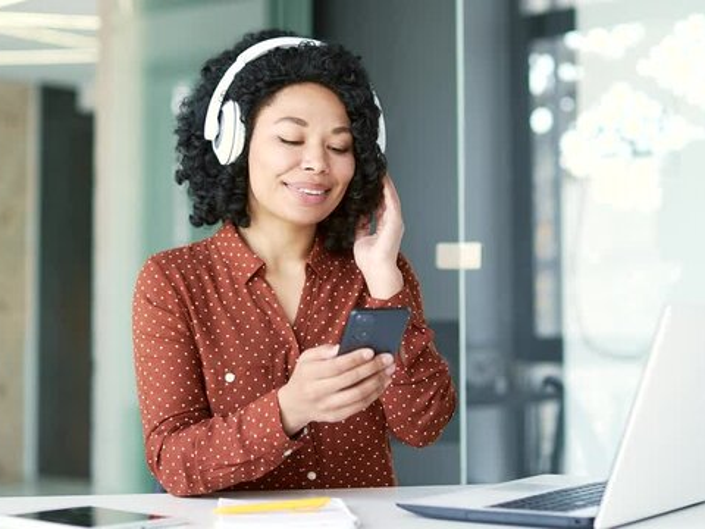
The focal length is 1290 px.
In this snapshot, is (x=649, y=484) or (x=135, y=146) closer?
(x=649, y=484)

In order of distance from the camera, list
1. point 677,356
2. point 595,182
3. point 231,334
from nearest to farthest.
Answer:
point 677,356 → point 231,334 → point 595,182

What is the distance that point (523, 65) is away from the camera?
4.22m

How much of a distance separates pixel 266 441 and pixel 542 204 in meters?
2.54

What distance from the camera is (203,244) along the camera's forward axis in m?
2.23

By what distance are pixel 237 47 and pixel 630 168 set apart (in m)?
1.99

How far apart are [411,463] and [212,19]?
5.93 ft

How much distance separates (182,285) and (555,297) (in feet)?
7.39

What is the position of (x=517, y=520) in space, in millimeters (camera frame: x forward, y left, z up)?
(1523, -196, -304)

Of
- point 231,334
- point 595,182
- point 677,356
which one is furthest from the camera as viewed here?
point 595,182

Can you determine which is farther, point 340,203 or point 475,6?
point 475,6

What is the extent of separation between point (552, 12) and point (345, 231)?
2.14 meters

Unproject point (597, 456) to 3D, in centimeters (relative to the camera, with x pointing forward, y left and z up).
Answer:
(399, -76, -60)

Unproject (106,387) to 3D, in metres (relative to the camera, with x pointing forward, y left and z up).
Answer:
(4.52, 0.86, -0.43)

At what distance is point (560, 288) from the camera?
4.12 metres

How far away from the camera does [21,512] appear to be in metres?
1.66

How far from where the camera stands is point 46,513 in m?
1.60

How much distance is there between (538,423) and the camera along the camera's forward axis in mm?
4173

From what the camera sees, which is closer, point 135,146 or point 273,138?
point 273,138

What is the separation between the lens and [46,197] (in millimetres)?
4431

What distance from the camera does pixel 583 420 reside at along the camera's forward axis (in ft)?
13.3

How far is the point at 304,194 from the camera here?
2099 millimetres

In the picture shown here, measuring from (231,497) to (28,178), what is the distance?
9.15ft
